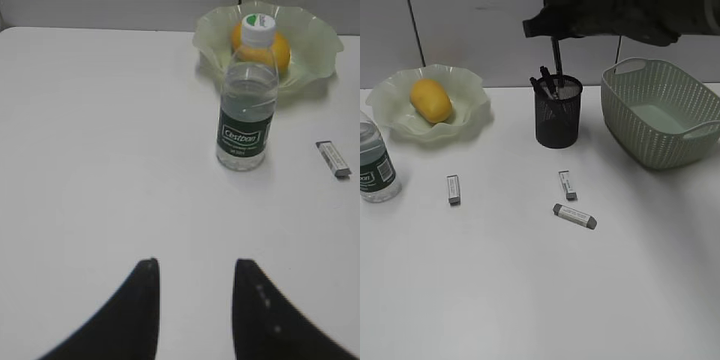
[request] how far left or right do the fingers have to go to be in line with the bottle near x=247, y=106
(in mm)
[reply] 58 right
[request] What vertical jog, in the gripper's frame, puts the fingertips in line with the bottle near x=247, y=106? (in mm)
[reply] 1 up
